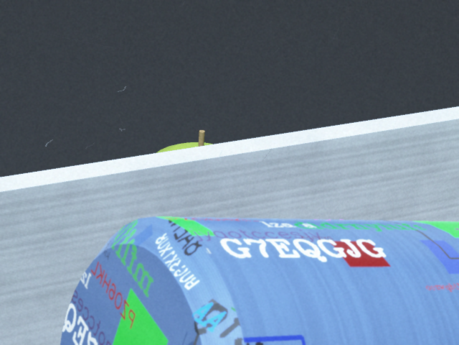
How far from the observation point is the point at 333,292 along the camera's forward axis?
10.61 inches

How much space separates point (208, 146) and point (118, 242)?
145 millimetres

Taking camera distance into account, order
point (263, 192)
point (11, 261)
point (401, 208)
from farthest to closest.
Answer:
point (401, 208), point (263, 192), point (11, 261)

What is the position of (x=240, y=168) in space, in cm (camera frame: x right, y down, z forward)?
(0.4, -0.1, 42.6)

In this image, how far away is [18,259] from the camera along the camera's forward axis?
401mm

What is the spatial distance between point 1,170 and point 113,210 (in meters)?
0.263

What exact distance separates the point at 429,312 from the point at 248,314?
0.048 metres

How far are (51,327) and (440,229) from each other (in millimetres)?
158

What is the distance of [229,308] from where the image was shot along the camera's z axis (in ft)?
0.833

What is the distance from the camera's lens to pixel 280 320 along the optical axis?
25.7cm

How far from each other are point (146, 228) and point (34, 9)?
0.620m

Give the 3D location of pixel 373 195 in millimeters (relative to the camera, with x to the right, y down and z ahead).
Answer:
(52, 8, 459)

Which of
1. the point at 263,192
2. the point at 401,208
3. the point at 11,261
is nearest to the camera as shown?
the point at 11,261

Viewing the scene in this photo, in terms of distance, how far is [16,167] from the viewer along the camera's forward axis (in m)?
0.663

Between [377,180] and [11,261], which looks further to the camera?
[377,180]

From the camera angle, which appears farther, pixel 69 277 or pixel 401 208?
pixel 401 208

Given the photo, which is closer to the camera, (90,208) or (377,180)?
(90,208)

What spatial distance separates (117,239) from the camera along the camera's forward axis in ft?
0.942

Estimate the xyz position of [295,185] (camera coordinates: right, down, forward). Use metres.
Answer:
(0.023, 0.005, 0.440)

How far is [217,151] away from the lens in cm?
42.3

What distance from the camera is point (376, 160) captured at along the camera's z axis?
453 millimetres

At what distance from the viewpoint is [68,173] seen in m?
0.401

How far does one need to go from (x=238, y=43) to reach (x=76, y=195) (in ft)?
1.507
